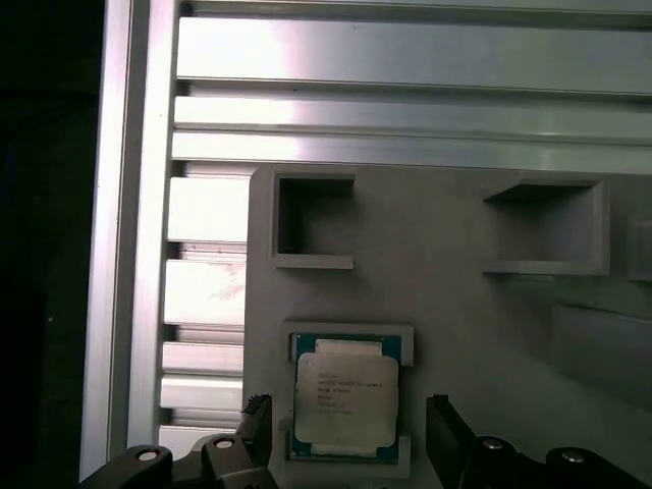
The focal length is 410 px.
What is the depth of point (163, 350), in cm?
19.4
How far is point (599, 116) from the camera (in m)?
0.192
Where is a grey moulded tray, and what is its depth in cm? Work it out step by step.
Location: (551, 221)
Endpoints: (493, 223), (608, 223)
Apparent span = 608 - 493 = 115 px
Physical span ≈ 4.7 cm
Distance = focal length · physical span / apparent span = 410 · 4.7 / 115 = 16.8 cm
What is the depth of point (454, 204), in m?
0.186
